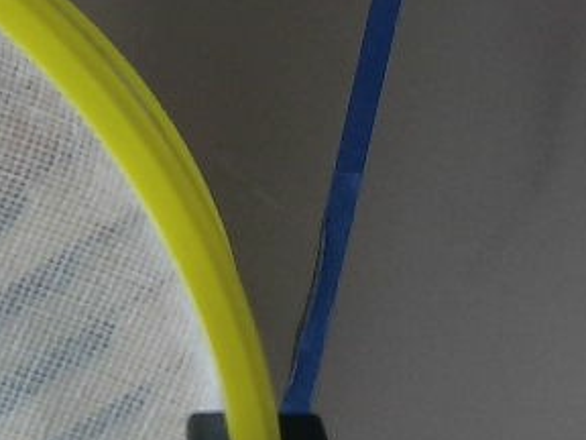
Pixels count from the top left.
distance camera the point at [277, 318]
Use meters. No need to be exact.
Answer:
~0.34 metres
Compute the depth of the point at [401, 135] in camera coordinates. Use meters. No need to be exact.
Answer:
~0.33 metres
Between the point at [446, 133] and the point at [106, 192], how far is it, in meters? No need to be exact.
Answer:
~0.19 metres
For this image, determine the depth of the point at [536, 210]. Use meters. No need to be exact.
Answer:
~0.34 metres
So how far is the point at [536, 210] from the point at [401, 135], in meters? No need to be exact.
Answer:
~0.05 metres
